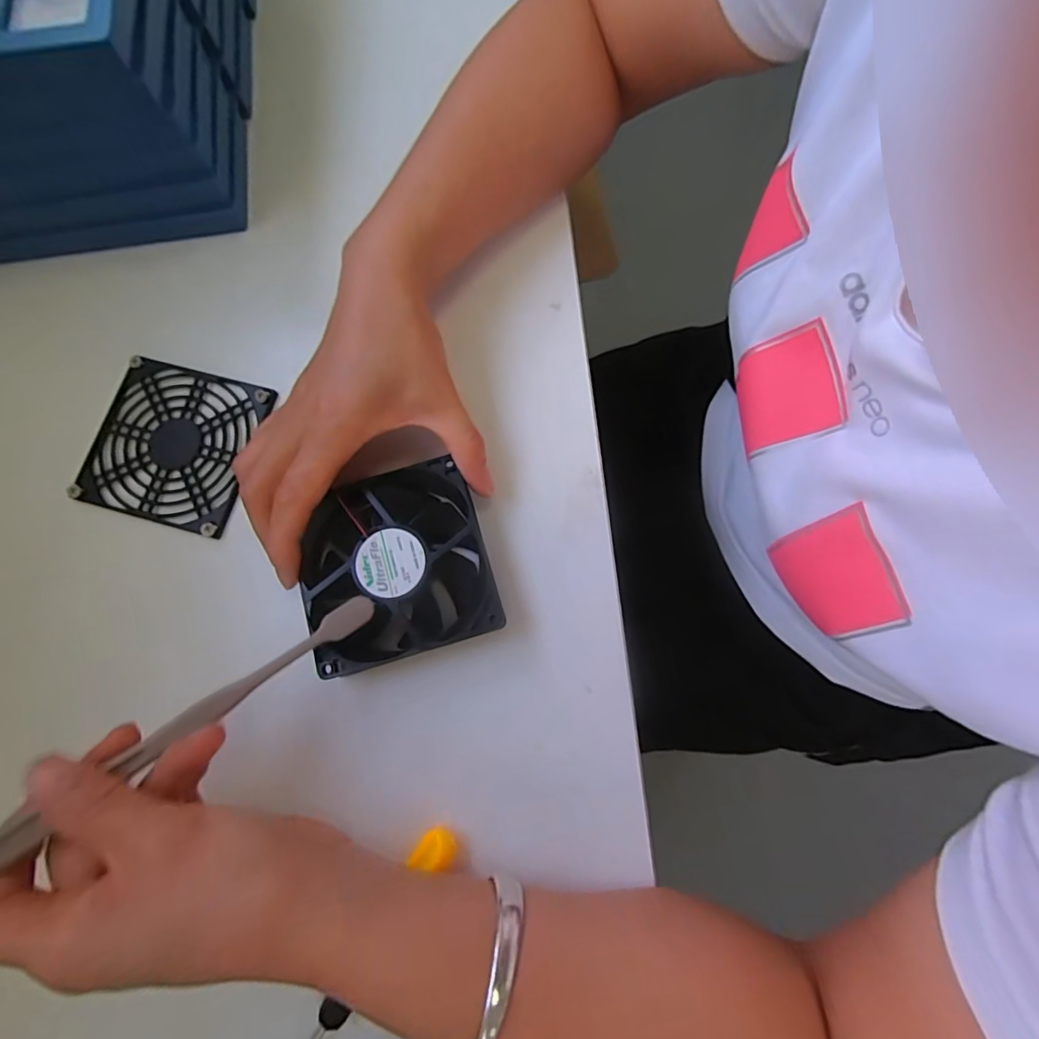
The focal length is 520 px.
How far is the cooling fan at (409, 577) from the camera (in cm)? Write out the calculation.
Edges: (302, 593), (483, 542)
Real size ≈ 9.8 cm
Size in the image = sqrt((483 - 302)^2 + (593 - 542)^2) = 188 px
Distance from the camera = focal length * real size / size in the image = 520 * 9.8 / 188 = 27.1 cm
